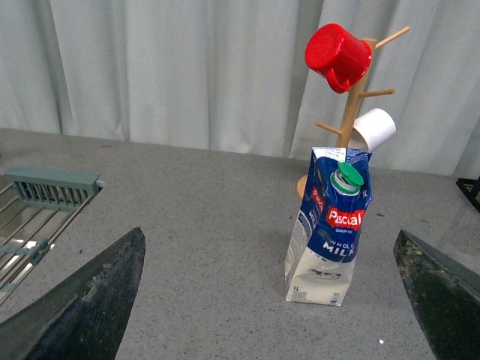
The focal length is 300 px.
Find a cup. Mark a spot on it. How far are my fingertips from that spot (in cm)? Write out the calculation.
Where the fingertips would meet: pixel (270, 239), depth ~ 10.2 cm
Cup: pixel (373, 127), depth ~ 51.5 cm
Ahead = object depth - fingertip depth = 51.5 - 10.2 = 41.3 cm
Right of the fingertips ~ 22.1 cm
Down from the fingertips ~ -11.7 cm
Total distance = sqrt(ahead**2 + right**2 + down**2) = sqrt(41.3**2 + 22.1**2 + (-11.7)**2) = 48.3 cm
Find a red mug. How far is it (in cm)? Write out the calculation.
Position in the image: (340, 56)
Edge pixels: (314, 33), (361, 76)
Size in the image = sqrt((361 - 314)**2 + (76 - 33)**2) = 64 px
Actual size ~ 9.1 cm
Depth = focal length * actual size / size in the image = 300 * 9.1 / 64 = 42.7 cm
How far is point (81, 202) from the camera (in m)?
0.615
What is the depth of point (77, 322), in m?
0.065
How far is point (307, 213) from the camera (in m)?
0.371
